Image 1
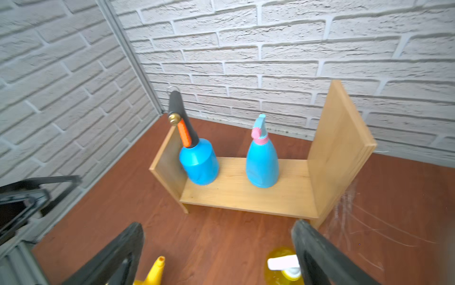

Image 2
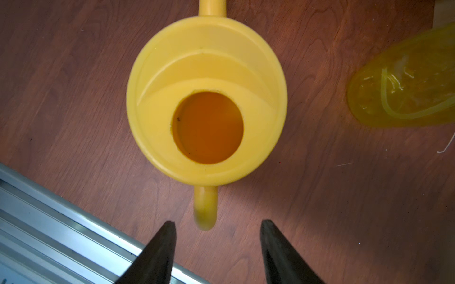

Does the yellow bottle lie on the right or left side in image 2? Right.
